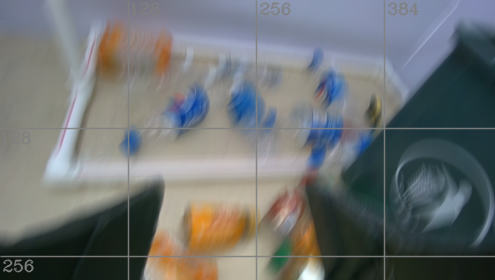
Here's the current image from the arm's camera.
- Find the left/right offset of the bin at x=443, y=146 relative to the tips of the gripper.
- 257 millimetres to the right or so.
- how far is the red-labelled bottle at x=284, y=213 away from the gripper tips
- Something like 292 millimetres.
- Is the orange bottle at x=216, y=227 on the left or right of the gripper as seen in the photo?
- Left, judging by the image.
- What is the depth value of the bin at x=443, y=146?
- 322 millimetres.
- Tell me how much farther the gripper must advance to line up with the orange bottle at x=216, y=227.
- About 71 millimetres, forward only.
